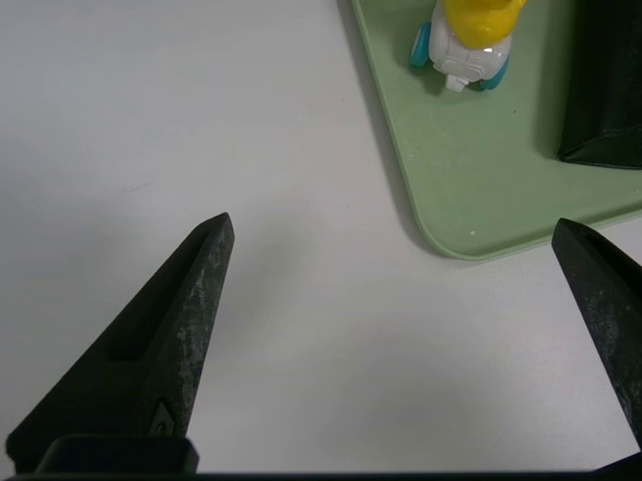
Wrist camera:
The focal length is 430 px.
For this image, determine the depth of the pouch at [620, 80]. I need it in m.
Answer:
0.233 metres
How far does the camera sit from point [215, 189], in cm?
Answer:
25.4 centimetres
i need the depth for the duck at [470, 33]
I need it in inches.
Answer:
8.9 inches
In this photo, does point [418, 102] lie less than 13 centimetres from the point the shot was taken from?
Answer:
nope
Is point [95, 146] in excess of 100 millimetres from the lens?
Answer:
yep
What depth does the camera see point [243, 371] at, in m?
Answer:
0.242 metres
